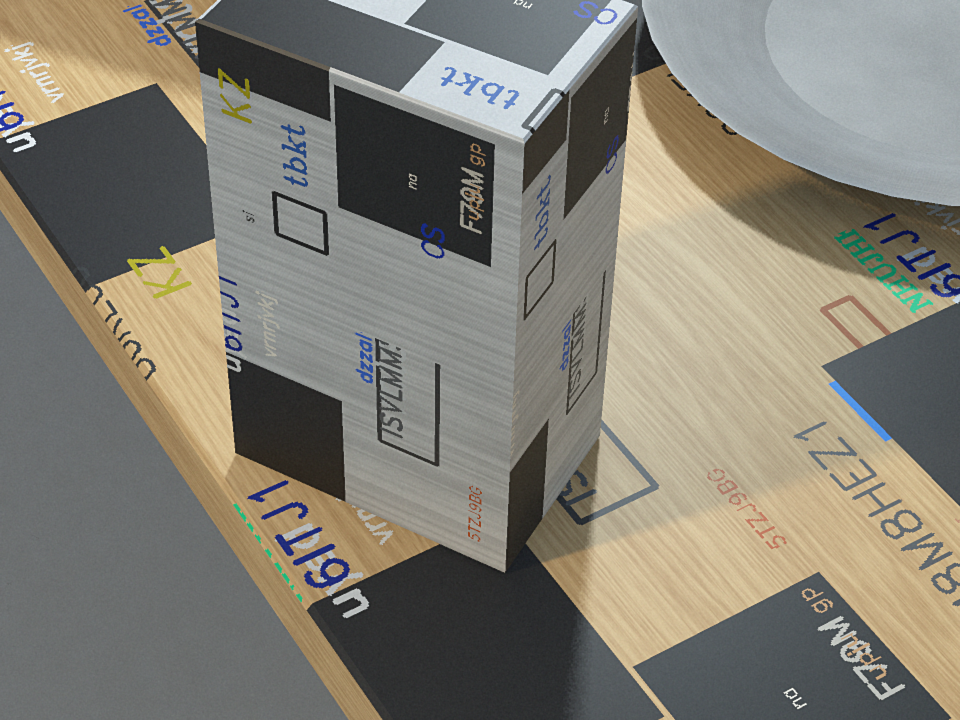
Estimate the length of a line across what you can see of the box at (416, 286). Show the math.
Actual size ~ 11.3 cm
Edges: (220, 286), (612, 286)
Apparent size = 612 - 220 = 392 px
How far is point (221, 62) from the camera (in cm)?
56.1
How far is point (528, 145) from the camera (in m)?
0.529
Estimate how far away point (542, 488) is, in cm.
64.9
